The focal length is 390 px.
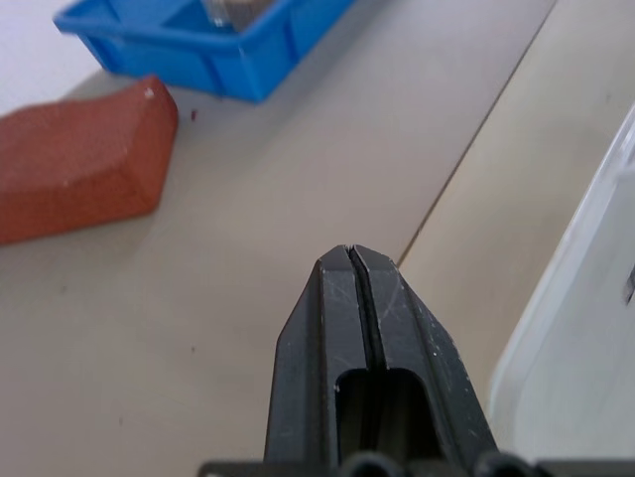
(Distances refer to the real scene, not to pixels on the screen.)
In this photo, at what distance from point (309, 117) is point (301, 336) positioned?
0.819 feet

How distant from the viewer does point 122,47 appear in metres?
0.340

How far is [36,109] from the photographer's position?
0.307 m

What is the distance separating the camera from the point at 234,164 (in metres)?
0.281

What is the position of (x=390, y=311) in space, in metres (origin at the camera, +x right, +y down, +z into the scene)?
(0.013, 0.012, 0.068)

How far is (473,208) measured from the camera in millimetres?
216

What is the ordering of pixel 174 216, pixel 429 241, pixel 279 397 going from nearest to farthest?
pixel 279 397
pixel 429 241
pixel 174 216

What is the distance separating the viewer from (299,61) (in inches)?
13.00

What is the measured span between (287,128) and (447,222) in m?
0.140

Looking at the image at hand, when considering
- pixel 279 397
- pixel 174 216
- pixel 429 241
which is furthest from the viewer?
pixel 174 216

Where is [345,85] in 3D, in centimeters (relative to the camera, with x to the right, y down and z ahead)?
(2.2, -12.0, 30.3)

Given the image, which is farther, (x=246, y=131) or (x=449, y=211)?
(x=246, y=131)

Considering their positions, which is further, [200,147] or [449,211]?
[200,147]

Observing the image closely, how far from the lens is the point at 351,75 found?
12.18 inches

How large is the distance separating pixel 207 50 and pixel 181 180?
9.6cm

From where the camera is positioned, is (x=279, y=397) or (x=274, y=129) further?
(x=274, y=129)

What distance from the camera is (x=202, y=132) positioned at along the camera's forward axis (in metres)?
0.311

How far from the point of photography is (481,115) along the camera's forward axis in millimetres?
255

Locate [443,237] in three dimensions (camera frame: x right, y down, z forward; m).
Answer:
(0.067, -0.002, 0.210)

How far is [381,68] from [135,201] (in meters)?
0.209

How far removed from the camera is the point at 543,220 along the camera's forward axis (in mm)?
202

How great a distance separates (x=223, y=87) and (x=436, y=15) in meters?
0.192

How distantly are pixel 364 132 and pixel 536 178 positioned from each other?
0.363 feet
